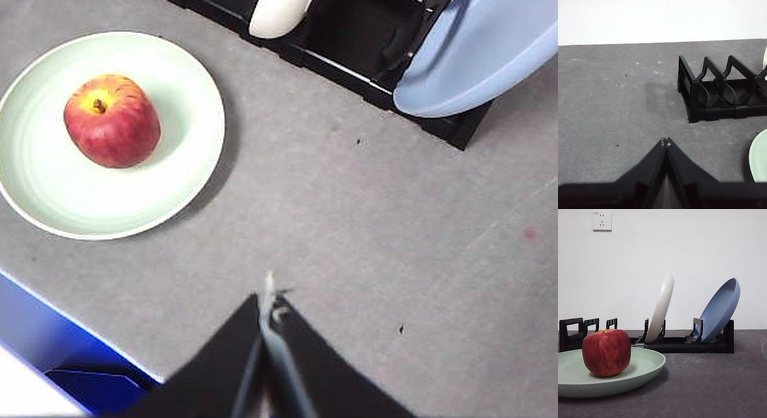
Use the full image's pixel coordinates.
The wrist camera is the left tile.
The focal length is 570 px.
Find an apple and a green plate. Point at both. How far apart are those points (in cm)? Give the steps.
Apple: pixel (112, 121), depth ~ 44.0 cm
Green plate: pixel (56, 183), depth ~ 48.8 cm
Gap in the image plane ~ 7.6 cm
Depth gap = 48.8 - 44.0 = 4.8 cm
Straight-line distance = sqrt(gap in the image plane**2 + depth gap**2) = sqrt(7.6**2 + 4.8**2) = 9.0 cm
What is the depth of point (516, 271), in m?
0.456
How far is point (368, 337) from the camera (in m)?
0.441
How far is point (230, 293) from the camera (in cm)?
45.7
